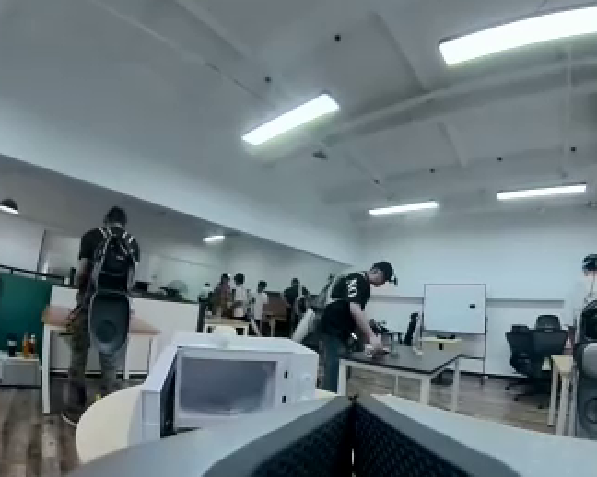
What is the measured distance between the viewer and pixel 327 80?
3.139 m

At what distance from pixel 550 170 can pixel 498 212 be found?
1582 mm

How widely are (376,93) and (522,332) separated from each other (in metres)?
4.415

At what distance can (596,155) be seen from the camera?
2.642m

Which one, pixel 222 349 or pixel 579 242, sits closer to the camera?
pixel 222 349

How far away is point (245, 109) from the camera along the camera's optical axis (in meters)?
3.814

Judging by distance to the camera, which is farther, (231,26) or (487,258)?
(487,258)

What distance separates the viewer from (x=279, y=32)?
2.634 m

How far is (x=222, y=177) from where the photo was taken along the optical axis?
426.2cm

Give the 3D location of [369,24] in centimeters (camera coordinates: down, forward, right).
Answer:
(-212.1, 233.4, 60.5)

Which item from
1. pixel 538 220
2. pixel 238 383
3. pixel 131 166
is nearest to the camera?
pixel 238 383

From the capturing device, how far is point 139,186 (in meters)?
3.408

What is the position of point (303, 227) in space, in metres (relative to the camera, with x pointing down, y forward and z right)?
(-0.214, 5.414, 0.082)

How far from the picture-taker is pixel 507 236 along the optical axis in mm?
4355

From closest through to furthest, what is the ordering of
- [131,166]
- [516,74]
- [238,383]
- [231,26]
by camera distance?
[238,383], [516,74], [231,26], [131,166]

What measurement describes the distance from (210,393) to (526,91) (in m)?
3.664

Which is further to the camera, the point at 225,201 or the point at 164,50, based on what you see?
the point at 225,201

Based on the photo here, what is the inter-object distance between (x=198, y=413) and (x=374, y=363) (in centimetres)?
162.1

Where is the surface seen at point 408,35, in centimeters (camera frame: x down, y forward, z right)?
(-203.1, 229.2, 98.6)

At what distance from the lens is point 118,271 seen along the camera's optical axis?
2.101 m

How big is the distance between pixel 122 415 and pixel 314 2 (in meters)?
3.250

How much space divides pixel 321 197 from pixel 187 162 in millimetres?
2836

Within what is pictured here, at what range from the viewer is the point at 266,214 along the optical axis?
15.812ft
